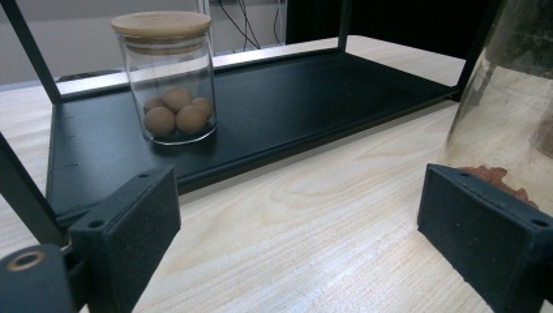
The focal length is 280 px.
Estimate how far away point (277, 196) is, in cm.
19.0
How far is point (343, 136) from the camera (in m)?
0.251
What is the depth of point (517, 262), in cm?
6.5
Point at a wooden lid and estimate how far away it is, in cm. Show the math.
Position in the image: (166, 24)
Opposite edges: (111, 24), (209, 24)
Size in the image = 209 - 111 = 98 px
Physical size ≈ 6.2 cm
Distance = focal length * physical size / size in the image = 280 * 6.2 / 98 = 17.7 cm
